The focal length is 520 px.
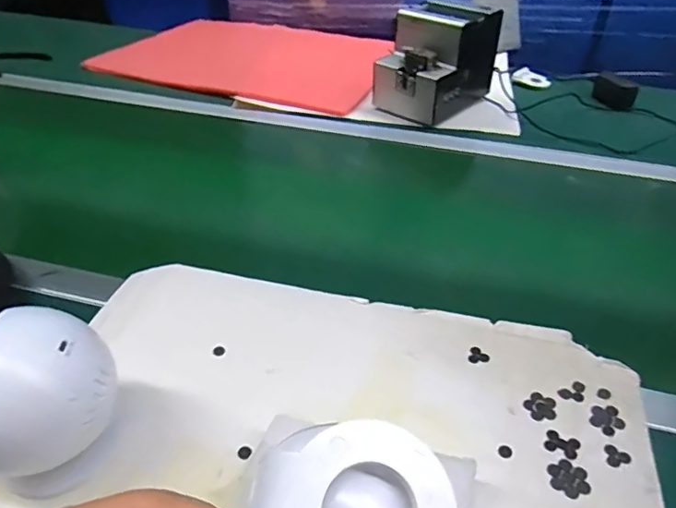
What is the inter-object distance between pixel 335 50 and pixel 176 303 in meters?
0.859

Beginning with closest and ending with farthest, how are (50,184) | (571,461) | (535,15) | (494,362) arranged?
(571,461) → (494,362) → (50,184) → (535,15)

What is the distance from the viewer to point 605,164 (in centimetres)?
78.6

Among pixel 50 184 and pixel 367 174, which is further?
pixel 367 174

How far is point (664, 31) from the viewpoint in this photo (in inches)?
41.85

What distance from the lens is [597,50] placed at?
43.76 inches

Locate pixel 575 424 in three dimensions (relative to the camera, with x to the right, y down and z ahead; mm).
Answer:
(192, 137, 411)

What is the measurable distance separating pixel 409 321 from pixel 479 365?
0.076 meters

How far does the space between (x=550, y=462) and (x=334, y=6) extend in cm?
107.9

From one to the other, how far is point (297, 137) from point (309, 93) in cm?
9.3

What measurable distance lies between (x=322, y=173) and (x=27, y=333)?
0.918 meters

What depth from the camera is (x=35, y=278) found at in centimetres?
54.1

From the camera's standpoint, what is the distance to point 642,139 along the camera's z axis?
84.2 cm

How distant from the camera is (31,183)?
2.491 feet

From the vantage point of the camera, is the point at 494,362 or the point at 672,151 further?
the point at 672,151

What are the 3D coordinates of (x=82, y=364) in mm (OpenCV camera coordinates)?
(-163, 70, 334)

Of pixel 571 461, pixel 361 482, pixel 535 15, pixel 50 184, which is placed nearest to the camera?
pixel 361 482

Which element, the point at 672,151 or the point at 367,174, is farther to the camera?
the point at 367,174

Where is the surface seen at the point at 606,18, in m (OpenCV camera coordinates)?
(0.543, -0.474, 1.071)

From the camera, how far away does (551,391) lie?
0.436 metres

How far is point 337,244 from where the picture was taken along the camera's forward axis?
1259mm

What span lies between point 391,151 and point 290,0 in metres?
0.410

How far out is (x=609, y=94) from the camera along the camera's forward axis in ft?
3.158
